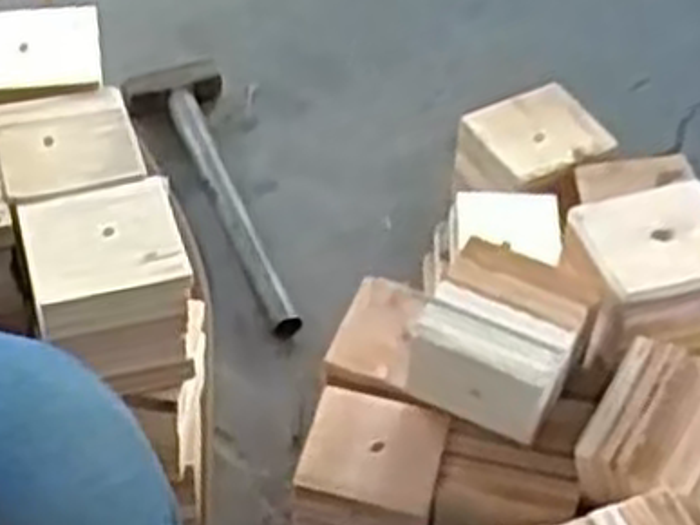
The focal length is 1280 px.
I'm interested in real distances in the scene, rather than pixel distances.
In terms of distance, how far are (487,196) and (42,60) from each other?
1.231ft

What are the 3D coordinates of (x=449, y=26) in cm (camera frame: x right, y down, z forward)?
(9.7, -24.3, 139.1)

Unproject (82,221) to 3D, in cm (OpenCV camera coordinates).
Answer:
(-16.1, -2.5, 76.0)

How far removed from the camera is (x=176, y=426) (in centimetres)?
80.8

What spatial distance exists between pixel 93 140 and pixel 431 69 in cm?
61.8

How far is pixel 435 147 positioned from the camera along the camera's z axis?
119.9cm

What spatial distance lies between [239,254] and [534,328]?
1.130 feet

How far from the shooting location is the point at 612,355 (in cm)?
90.2

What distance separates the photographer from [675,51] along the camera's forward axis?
136.7 cm

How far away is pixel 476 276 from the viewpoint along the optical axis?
875 millimetres

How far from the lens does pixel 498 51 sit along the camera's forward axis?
4.541ft

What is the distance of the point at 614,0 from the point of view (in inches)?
55.54

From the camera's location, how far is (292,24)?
139.8 cm

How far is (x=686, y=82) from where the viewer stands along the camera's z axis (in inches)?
52.66

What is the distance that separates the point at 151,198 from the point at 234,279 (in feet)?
1.05

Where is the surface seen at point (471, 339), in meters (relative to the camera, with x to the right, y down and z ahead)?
(0.074, 0.050, 0.843)
